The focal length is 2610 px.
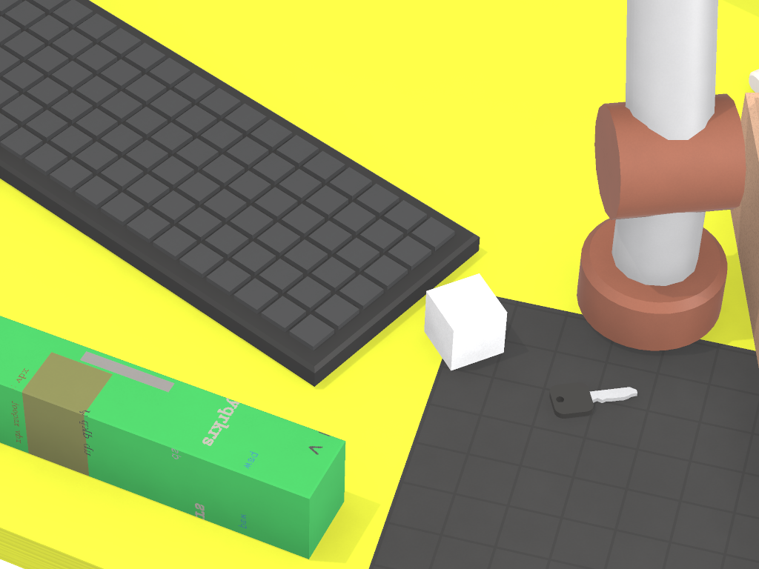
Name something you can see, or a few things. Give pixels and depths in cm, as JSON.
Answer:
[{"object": "key", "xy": [583, 398], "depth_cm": 129.6}, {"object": "cube", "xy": [465, 321], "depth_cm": 129.5}]

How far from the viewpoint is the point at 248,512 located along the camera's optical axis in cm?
122.1

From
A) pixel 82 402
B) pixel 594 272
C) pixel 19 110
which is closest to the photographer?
pixel 82 402

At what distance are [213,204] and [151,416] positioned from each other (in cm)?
17.8

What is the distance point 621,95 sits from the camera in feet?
4.800

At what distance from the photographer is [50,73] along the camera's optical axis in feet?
4.732

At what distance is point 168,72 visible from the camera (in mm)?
1442

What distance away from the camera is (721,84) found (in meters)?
1.472

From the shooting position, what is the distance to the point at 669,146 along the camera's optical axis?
4.090 feet

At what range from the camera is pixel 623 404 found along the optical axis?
1.299 meters

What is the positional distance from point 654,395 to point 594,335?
1.94 inches

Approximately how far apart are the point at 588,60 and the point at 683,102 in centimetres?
24.9

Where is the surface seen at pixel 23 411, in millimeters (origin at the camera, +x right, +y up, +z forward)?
(-170, -61, 1245)

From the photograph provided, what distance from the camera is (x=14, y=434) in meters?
1.261

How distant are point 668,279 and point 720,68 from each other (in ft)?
0.716

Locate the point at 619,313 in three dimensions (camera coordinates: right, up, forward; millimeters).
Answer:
(120, -14, 1308)

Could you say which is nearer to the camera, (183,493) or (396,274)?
(183,493)

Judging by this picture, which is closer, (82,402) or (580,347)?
(82,402)
